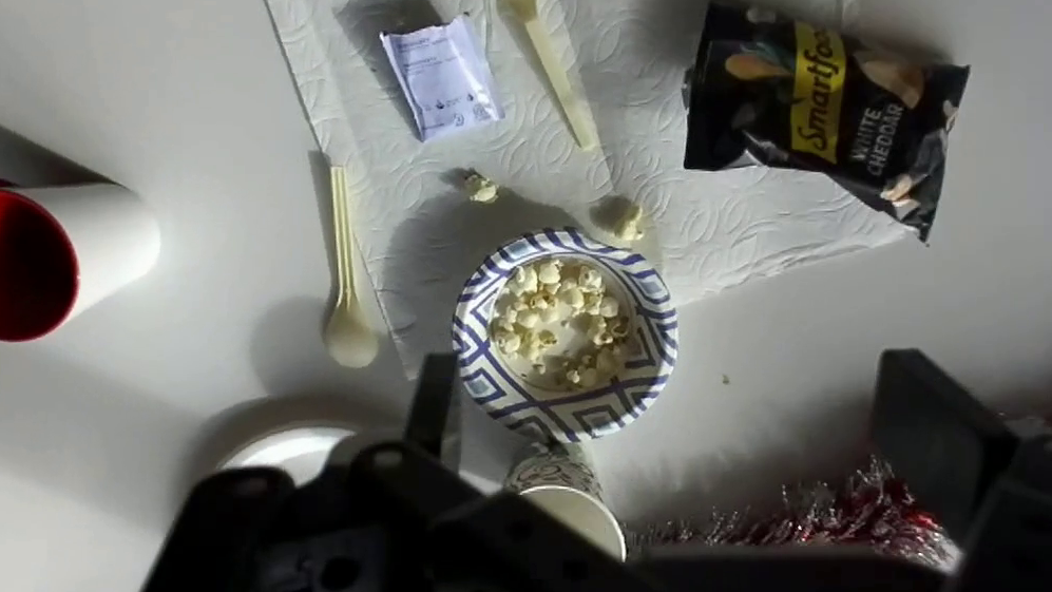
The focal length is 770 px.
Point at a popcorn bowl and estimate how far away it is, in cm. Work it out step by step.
Pixel: (651, 306)
Opposite edges: (459, 298), (669, 377)
Size in pixels = √((669 - 459)² + (377 - 298)²) = 224 px
True size ≈ 14.8 cm
Depth = focal length · true size / size in pixels = 770 · 14.8 / 224 = 50.9 cm
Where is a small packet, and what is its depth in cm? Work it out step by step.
Pixel: (444, 79)
Opposite edges: (426, 27), (460, 129)
Size in pixels = √((460 - 426)² + (129 - 27)²) = 108 px
True size ≈ 6.8 cm
Depth = focal length · true size / size in pixels = 770 · 6.8 / 108 = 48.5 cm
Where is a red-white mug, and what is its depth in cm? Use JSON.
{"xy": [103, 230], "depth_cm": 48.1}
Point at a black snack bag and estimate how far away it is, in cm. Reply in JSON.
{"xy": [820, 104], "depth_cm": 44.7}
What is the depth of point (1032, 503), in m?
0.10
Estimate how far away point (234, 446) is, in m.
0.59
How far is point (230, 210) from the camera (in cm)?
54.7
